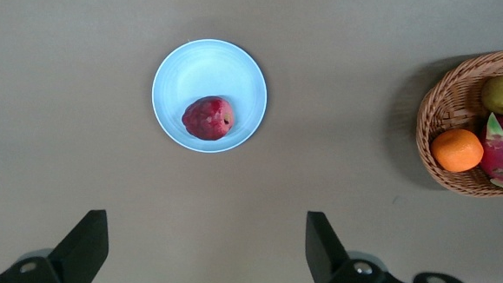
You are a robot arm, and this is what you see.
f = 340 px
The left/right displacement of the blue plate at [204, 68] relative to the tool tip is 0.031 m to the left.
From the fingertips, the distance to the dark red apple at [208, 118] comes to 0.390 m.
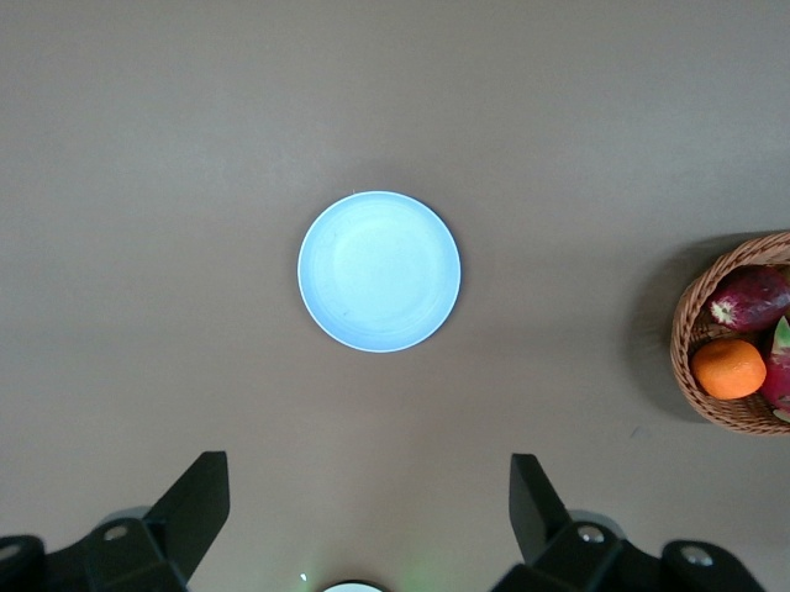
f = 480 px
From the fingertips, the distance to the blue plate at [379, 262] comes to 0.447 m.
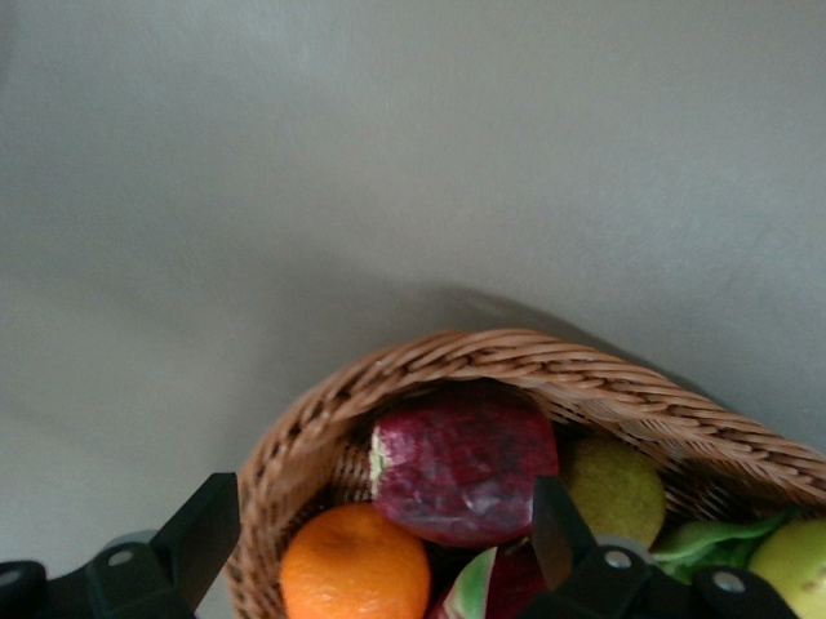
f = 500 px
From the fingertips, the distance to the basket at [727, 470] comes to 0.178 m.
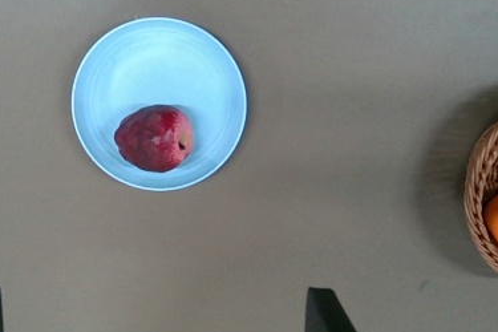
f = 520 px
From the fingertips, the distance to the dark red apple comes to 0.393 m.
